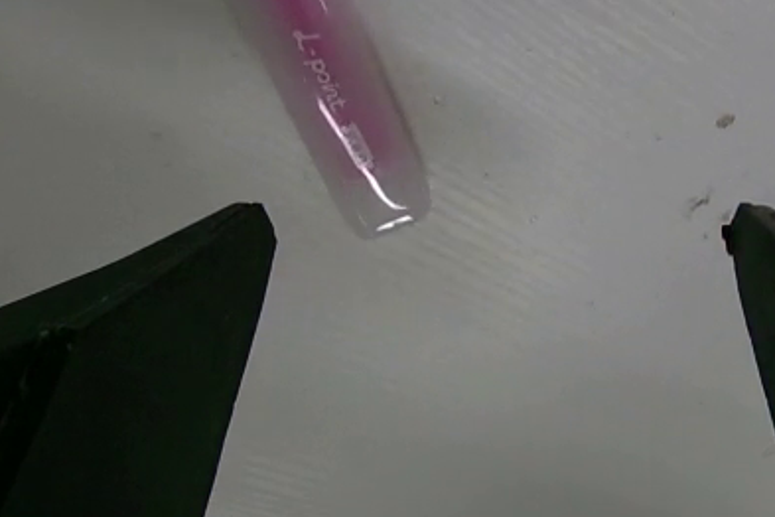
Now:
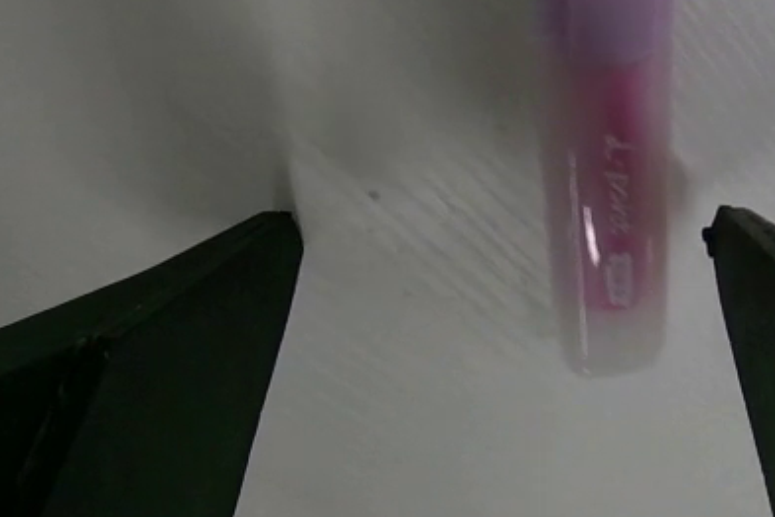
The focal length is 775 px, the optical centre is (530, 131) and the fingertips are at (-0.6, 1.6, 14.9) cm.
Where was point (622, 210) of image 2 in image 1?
[332, 89]
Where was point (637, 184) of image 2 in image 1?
[335, 64]
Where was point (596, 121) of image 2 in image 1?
[283, 24]
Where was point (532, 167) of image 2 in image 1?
[264, 77]
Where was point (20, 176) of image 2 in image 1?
out of view
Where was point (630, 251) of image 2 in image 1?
[354, 121]
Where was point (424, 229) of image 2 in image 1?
[209, 155]
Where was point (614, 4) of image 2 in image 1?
out of view
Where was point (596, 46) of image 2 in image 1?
out of view
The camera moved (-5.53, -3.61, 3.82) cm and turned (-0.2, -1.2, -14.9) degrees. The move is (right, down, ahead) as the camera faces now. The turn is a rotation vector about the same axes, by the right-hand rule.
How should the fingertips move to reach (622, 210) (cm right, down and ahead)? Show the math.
In image 1: (332, 89)
Lens distortion: small
With the camera's turn undone = (332, 89) rotated by (0.2, 1.2, 14.9) degrees = (367, 39)
Disparity in x = 367 - 622 = -255 px
Pixels from centre = 367 - 530 = -163 px
Depth = (focal length * move right - pixels from centre * move ahead) / disparity = (775 * (-5.53) - (-163) * 3.82) / (-255) = (-4285.75 - (-622.66)) / (-255) = -3663.09 / (-255) = 14.4 cm
Right of the camera = (x - centre x) * depth / focal length = (622 - 530) * 14.4 / 775 = 1.7 cm
Down from the camera = (y - centre y) * depth / focal length = (210 - 131) * 14.4 / 775 = 1.5 cm
From the fingertips = (right, down, depth) - fingertips = (1.7, 1.5, 14.4) - (-0.6, 1.6, 14.9) = (2.3, -0.1, -0.5) cm
If I closed now, would that point be between the fingertips? maybe
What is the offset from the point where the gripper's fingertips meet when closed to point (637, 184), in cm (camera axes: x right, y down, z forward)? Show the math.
In image 1: (335, 64)
Lens distortion: small
With the camera's turn undone = (335, 64) rotated by (0.2, 1.2, 14.9) degrees = (376, 16)
Disparity in x = 376 - 637 = -261 px
Pixels from centre = 376 - 530 = -154 px
Depth = (focal length * move right - pixels from centre * move ahead) / disparity = (775 * (-5.53) - (-154) * 3.82) / (-261) = (-4285.75 - (-588.28)) / (-261) = -3697.47 / (-261) = 14.2 cm
Right of the camera = (x - centre x) * depth / focal length = (637 - 530) * 14.2 / 775 = 2.0 cm
Down from the camera = (y - centre y) * depth / focal length = (184 - 131) * 14.2 / 775 = 1.0 cm
From the fingertips = (right, down, depth) - fingertips = (2.0, 1.0, 14.2) - (-0.6, 1.6, 14.9) = (2.6, -0.6, -0.7) cm
If I closed now, would that point be between the fingertips? maybe
